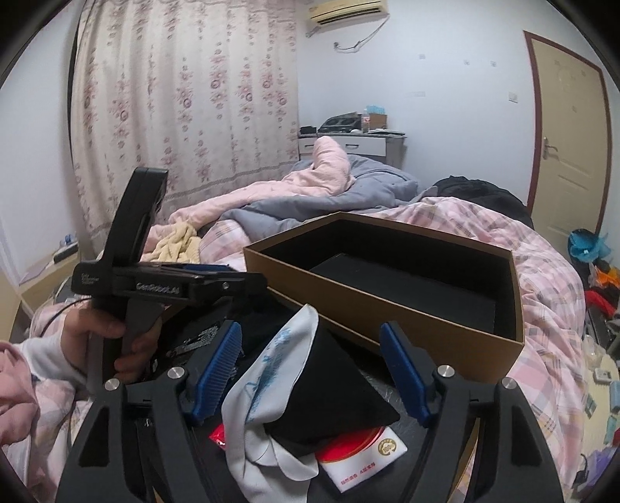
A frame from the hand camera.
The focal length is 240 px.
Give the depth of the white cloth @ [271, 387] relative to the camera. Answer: 12 centimeters
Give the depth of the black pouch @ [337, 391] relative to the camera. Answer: 13 centimeters
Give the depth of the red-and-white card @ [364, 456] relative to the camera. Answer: 10 centimeters
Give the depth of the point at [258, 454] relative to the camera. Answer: 10 centimeters
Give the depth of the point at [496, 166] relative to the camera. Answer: 124 centimeters
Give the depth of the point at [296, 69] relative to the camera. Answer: 150 centimeters
